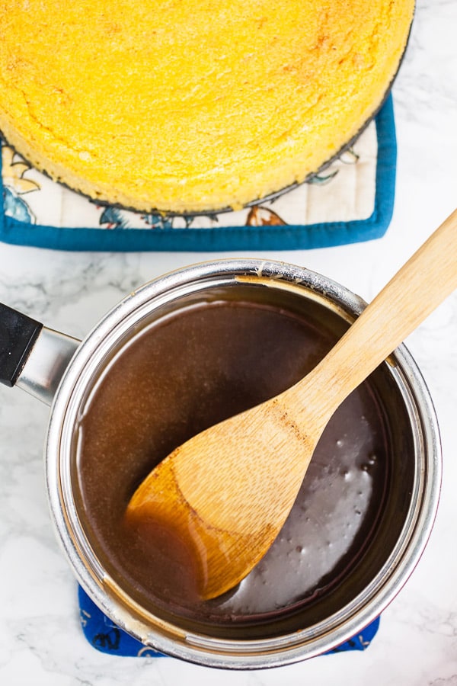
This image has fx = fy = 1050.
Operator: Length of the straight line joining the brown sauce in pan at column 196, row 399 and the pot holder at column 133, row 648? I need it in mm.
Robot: roughly 157 millimetres
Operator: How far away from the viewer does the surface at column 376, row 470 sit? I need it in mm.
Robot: roughly 493 millimetres
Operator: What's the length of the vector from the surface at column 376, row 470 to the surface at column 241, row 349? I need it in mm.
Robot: roughly 85 millimetres
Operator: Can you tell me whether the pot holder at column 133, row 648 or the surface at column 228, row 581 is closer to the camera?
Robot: the surface at column 228, row 581
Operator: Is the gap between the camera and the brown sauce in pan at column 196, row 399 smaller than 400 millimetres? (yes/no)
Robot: no
